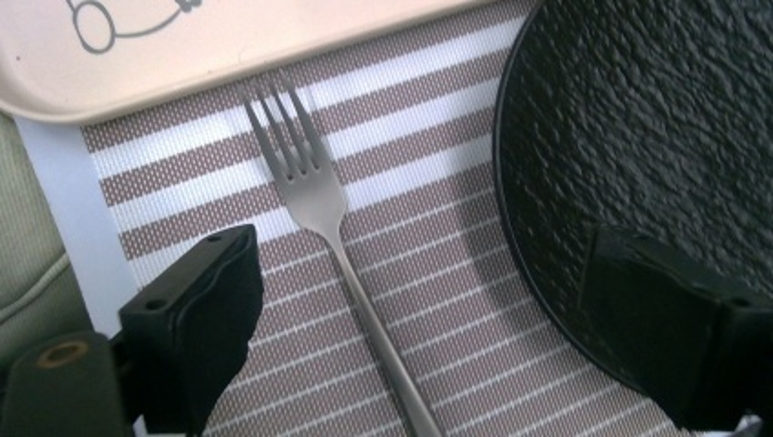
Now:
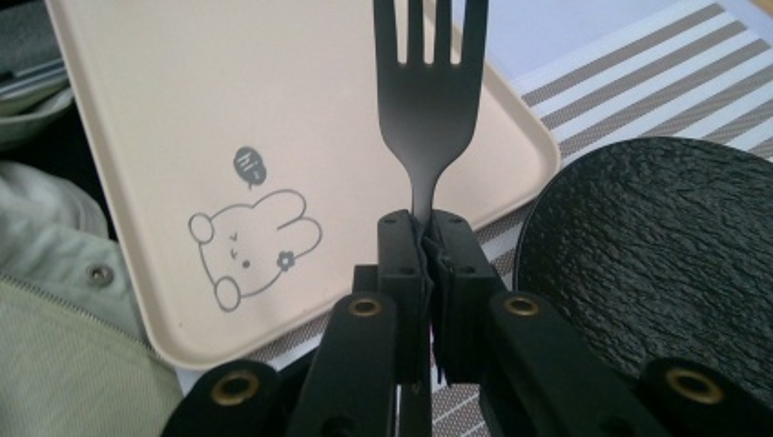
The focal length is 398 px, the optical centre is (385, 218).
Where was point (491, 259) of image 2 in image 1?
[476, 55]
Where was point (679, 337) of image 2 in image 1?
[672, 191]
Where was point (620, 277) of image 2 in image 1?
[632, 108]
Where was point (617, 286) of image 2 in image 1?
[624, 119]
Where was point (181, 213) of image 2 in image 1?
out of view
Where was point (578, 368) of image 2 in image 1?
on the gripper
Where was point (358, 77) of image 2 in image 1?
out of view
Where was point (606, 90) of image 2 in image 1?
out of view
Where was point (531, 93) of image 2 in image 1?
out of view
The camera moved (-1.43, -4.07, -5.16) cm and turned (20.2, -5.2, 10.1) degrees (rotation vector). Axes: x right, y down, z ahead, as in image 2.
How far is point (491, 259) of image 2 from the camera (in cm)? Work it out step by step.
In image 1: (476, 55)
Lens distortion: small
With the camera's turn undone = (476, 55) rotated by (-20.2, 5.2, -10.1) degrees = (489, 186)
Shift in y = 186 − 259 = -73 px
Pixels from centre = 186 − 218 = -32 px
Depth = (focal length × move down − pixels from centre × move ahead) ÷ shift = (398 × (-4.07) − (-32) × (-5.16)) ÷ (-73) = (-1619.86 − 165.12) ÷ (-73) = -1784.98 ÷ (-73) = 24.5 cm
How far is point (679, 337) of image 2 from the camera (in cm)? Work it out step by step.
In image 1: (672, 191)
Lens distortion: small
With the camera's turn undone = (672, 191) rotated by (-20.2, 5.2, -10.1) degrees = (739, 278)
Shift in x = 739 − 679 = 60 px
Pixels from centre = 739 − 385 = 354 px
Depth = (focal length × move right − pixels from centre × move ahead) ÷ shift = (398 × (-1.43) − 354 × (-5.16)) ÷ 60 = (-569.14 − (-1826.64)) ÷ 60 = 1257.5 ÷ 60 = 21.0 cm
